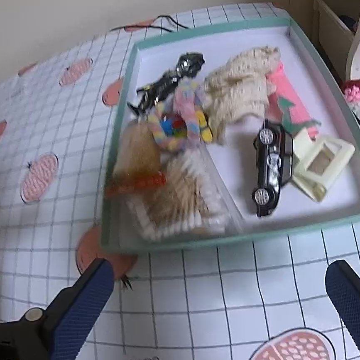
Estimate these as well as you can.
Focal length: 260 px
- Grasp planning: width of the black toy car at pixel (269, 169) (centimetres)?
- That'd be about 2.7 centimetres.
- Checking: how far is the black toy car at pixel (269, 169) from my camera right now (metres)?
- Looks like 0.181 metres.
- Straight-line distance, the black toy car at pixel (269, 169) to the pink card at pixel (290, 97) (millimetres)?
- It's about 90 millimetres.
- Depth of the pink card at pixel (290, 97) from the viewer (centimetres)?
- Depth: 22.4 centimetres.
